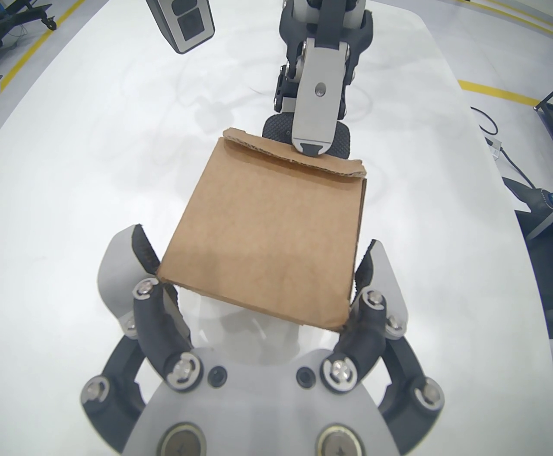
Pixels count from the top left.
the carton near (268, 233) depth (inches)	3.6
farthest of the spot at (410, 194) and the spot at (39, 279)	spot at (410, 194)
camera depth of the spot at (177, 213) (inches)	7.1
the spot at (423, 304) range from camera (inches)	6.4
Euclidean distance the carton near (268, 233) to the spot at (423, 304) (inches)	6.2
the spot at (91, 350) or the spot at (447, 277) nearer camera	spot at (91, 350)
the spot at (95, 33) observed depth (inches)	11.1
